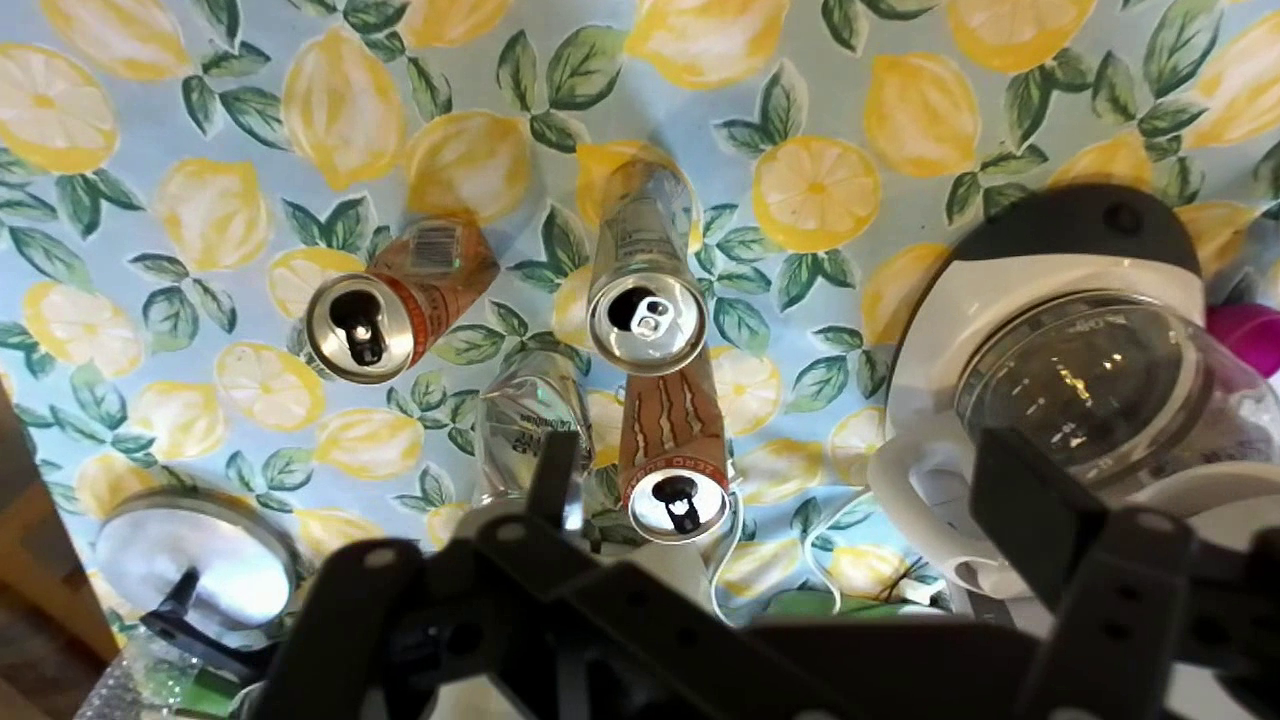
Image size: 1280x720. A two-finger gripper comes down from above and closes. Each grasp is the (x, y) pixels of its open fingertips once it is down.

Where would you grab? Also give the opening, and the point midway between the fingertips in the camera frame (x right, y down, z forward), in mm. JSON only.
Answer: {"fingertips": [[360, 237], [422, 365]], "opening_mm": 73, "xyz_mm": [-124, -30, 360]}

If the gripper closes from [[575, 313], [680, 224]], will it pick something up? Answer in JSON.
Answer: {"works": true}

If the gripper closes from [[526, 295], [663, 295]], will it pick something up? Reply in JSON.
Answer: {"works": false, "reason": "finger_hits_object"}

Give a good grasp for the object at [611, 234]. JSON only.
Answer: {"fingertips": [[568, 290], [727, 292]]}

